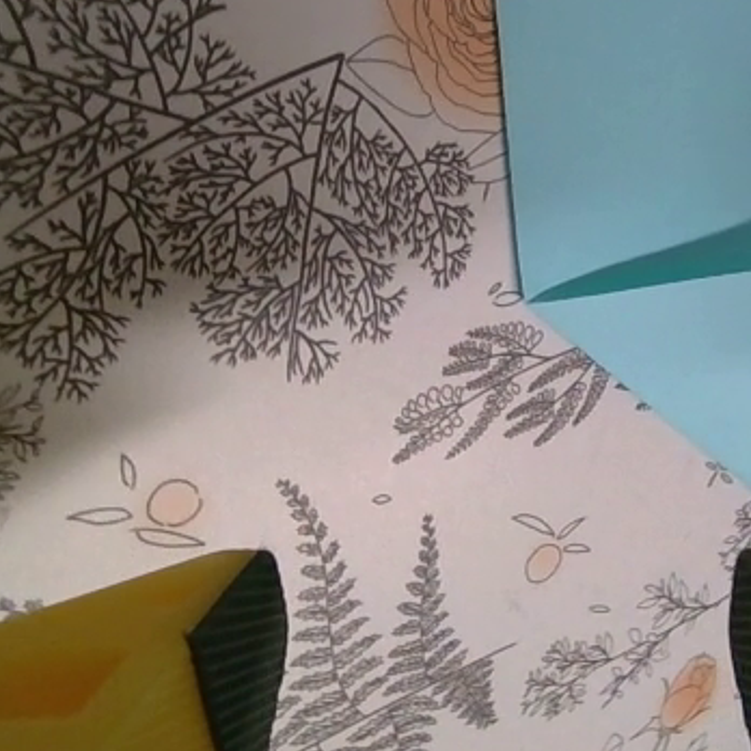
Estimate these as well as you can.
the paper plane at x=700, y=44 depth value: 6 in
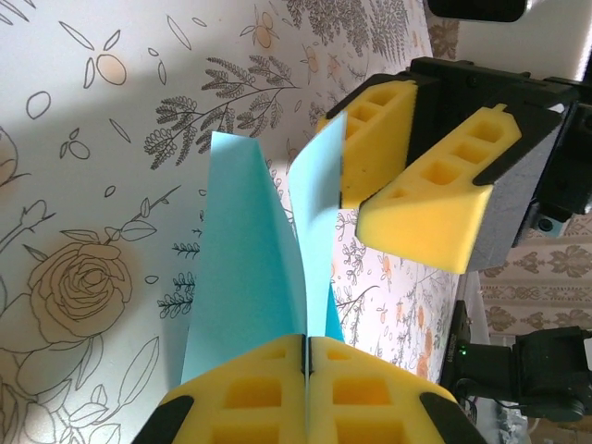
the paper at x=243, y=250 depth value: 5 in
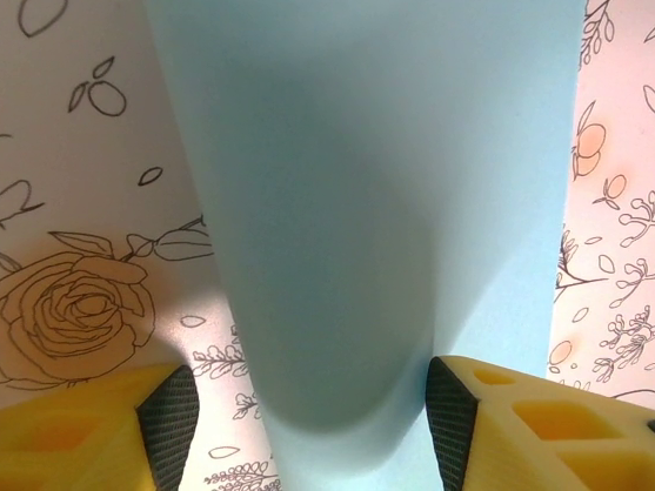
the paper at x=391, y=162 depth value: 3 in
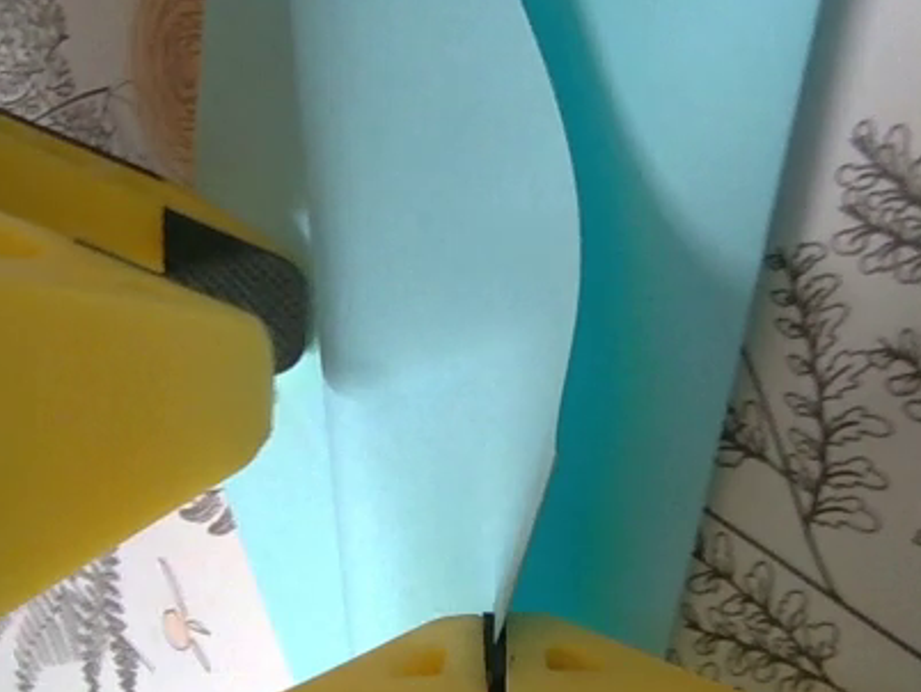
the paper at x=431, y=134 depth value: 4 in
